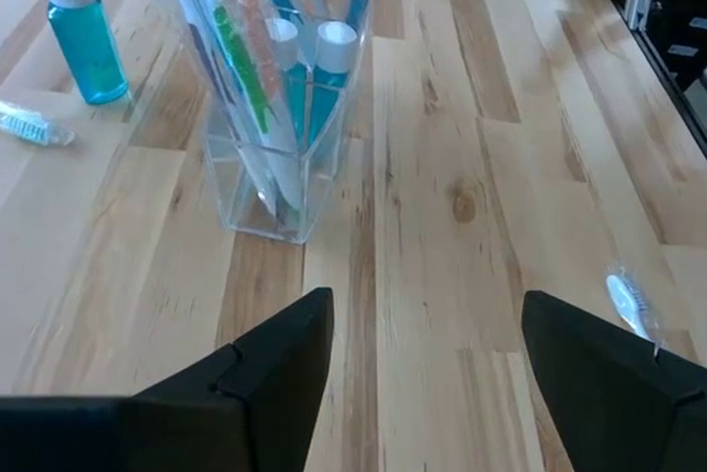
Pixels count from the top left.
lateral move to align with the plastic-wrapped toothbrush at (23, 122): Left: 25 cm.
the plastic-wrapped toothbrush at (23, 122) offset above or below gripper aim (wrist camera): Up: 3 cm.
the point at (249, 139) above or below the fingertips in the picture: Above.
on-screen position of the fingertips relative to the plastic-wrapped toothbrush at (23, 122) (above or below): Below.
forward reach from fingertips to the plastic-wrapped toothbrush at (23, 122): 19 cm.
